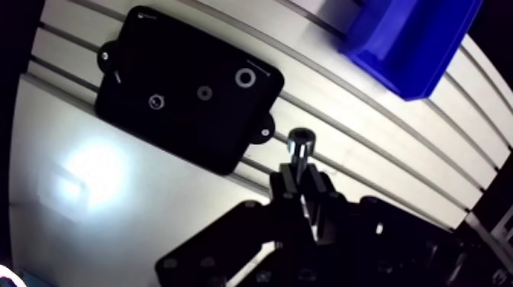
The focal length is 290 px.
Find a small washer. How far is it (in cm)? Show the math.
Pixel: (244, 71)
Edge pixels: (235, 78), (256, 78)
Span in pixels = 256 − 235 = 21 px
Real span ≈ 2.4 cm
Depth = focal length × real span / span in pixels = 290 × 2.4 / 21 = 33.1 cm
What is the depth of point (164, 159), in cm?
37.5
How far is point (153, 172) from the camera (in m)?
0.383
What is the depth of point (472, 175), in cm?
40.8
